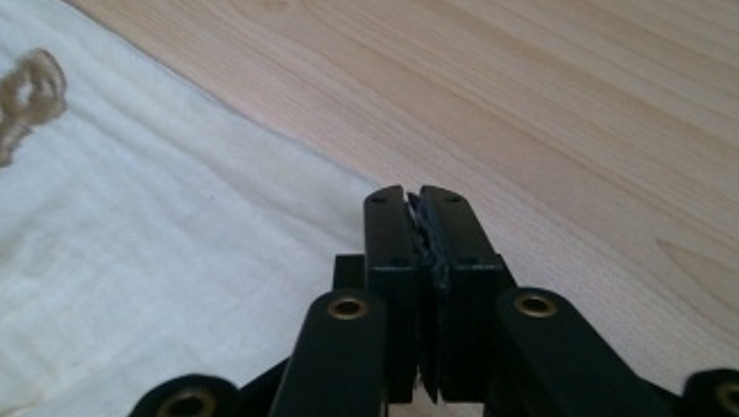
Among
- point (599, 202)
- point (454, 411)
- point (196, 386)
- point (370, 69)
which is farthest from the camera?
point (370, 69)

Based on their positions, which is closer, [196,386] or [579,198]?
[196,386]

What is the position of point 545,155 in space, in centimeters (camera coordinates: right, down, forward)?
(5.8, -1.8, 16.3)

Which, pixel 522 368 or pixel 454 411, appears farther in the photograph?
pixel 454 411

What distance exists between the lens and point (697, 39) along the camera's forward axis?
0.609 ft

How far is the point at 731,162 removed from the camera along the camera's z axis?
16.3 centimetres

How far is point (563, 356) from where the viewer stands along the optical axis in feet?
0.201

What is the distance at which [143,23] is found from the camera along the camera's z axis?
18.4cm

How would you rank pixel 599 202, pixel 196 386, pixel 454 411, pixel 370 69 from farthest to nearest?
pixel 370 69 → pixel 599 202 → pixel 454 411 → pixel 196 386

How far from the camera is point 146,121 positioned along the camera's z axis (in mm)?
166

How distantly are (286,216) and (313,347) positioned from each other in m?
0.092

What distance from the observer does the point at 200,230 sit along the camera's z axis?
5.89 inches

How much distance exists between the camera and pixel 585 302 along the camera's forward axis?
5.60 inches

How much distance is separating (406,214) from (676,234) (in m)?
0.102

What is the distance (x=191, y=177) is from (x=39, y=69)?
76mm

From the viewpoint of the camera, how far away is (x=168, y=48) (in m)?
0.179

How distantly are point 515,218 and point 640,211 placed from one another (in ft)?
0.132

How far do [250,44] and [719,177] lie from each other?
0.553ft

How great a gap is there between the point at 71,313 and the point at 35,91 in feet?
0.277

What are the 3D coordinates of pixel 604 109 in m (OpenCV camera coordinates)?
(0.082, -0.035, 0.171)

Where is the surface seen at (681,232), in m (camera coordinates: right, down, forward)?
(0.097, 0.007, 0.152)

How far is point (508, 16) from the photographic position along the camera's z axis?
0.619ft
